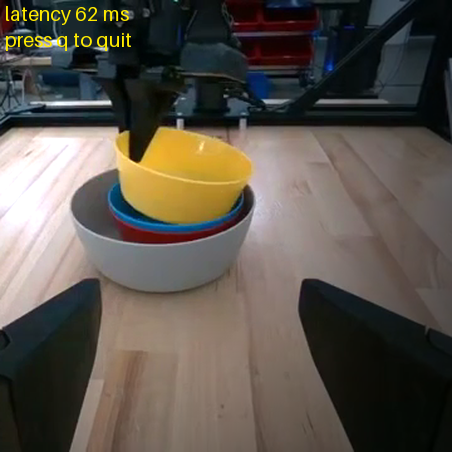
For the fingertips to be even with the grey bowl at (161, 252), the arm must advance 180 millimetres.
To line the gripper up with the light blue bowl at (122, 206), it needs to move 49 millimetres left.
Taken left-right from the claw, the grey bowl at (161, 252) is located 15 millimetres left.
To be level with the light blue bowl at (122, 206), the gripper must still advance 238 millimetres.
